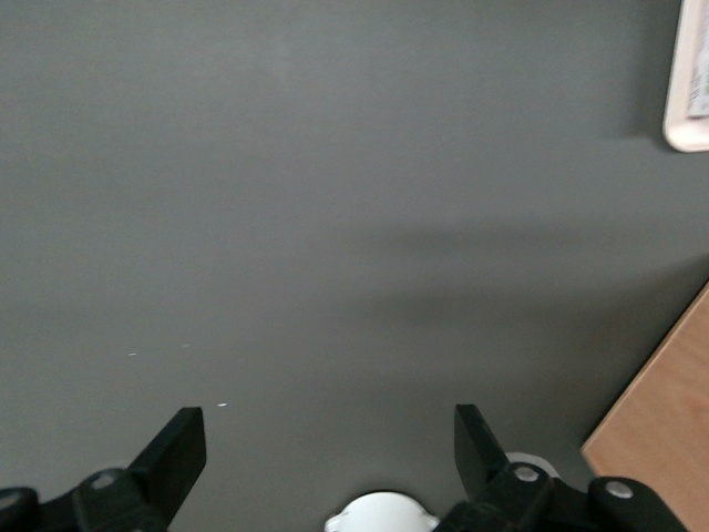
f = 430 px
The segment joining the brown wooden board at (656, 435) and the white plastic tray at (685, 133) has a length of 370 mm.
